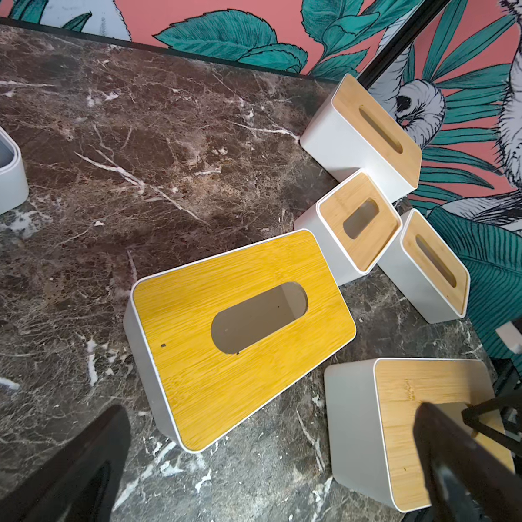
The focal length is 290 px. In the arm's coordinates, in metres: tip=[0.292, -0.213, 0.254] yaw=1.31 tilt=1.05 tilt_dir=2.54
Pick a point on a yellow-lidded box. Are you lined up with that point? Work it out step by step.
Yellow-lidded box: pixel (243, 334)
Where the gripper would land if lowered straight down: (166, 419)
Error right in the picture ≈ 0.053 m
Error up in the picture ≈ 0.061 m
Picture right, in the arm's axes = (cos(yaw), sin(yaw)) = (cos(1.31), sin(1.31)) = (0.258, 0.966)
Picture up, in the arm's axes = (-sin(yaw), cos(yaw)) = (-0.966, 0.258)
Move = error right × picture right + error up × picture up = 0.053 × (0.258, 0.966) + 0.061 × (-0.966, 0.258) = (-0.045, 0.067) m
Target = tip + move = (0.292, -0.213) + (-0.045, 0.067) = (0.247, -0.146) m
Length of the move = √((-0.045)² + 0.067²) = 0.081 m
Lined up (within 0.02 m)? 0.081 ≥ 0.02, so no
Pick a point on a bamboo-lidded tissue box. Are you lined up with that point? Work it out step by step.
Bamboo-lidded tissue box: pixel (414, 393)
Where the gripper would land if lowered straight down: (166, 419)
Error right in the picture ≈ 0.272 m
Error up in the picture ≈ 0.025 m
Picture right, in the arm's axes = (cos(yaw), sin(yaw)) = (cos(1.31), sin(1.31)) = (0.258, 0.966)
Picture up, in the arm's axes = (-sin(yaw), cos(yaw)) = (-0.966, 0.258)
Move = error right × picture right + error up × picture up = 0.272 × (0.258, 0.966) + 0.025 × (-0.966, 0.258) = (0.046, 0.269) m
Target = tip + move = (0.292, -0.213) + (0.046, 0.269) = (0.338, 0.056) m
Length of the move = √(0.046² + 0.269²) = 0.273 m
Lined up (within 0.02 m)? 0.273 ≥ 0.02, so no
